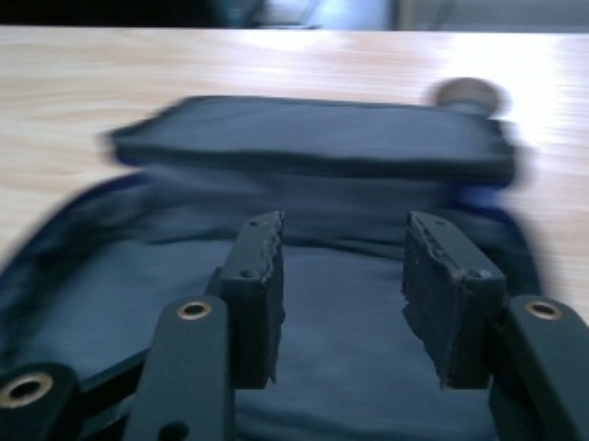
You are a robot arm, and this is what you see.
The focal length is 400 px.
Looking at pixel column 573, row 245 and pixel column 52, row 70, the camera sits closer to pixel column 573, row 245.
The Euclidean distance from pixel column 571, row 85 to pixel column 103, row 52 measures 38.7 cm.
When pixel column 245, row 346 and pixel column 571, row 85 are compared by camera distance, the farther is pixel column 571, row 85.
